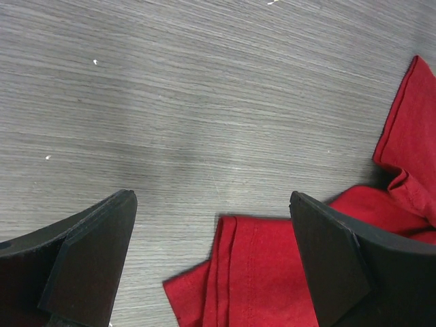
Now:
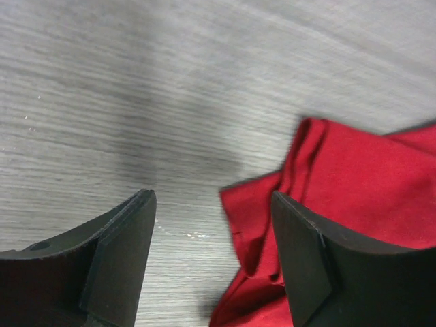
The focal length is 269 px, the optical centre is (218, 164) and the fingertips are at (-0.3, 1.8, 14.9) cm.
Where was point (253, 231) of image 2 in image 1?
[191, 315]
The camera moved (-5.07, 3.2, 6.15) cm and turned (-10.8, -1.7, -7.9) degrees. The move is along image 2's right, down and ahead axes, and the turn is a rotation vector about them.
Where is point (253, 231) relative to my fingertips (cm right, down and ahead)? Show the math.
Same point in image 1: (191, 315)
Lens distortion: small
With the camera's turn undone = (191, 315) rotated by (10.8, 1.7, 7.9) degrees = (185, 250)
Shift in x = 185 − 253 = -68 px
Pixels from centre = 185 − 218 = -33 px
Depth = (focal length × move right − pixels from centre × move ahead) ÷ shift = (269 × (-5.07) − (-33) × 6.15) ÷ (-68) = (-1363.83 − (-202.95)) ÷ (-68) = -1160.88 ÷ (-68) = 17.1 cm
Right of the camera = (x − centre x) × depth ÷ focal length = (253 − 218) × 17.1 ÷ 269 = 2.2 cm
Down from the camera = (y − centre y) × depth ÷ focal length = (231 − 164) × 17.1 ÷ 269 = 4.3 cm
Offset = (right, down, depth) − fingertips = (2.2, 4.3, 17.1) − (-0.3, 1.8, 14.9) = (2.5, 2.5, 2.2) cm
Would the fingertips close on that exact spot? no
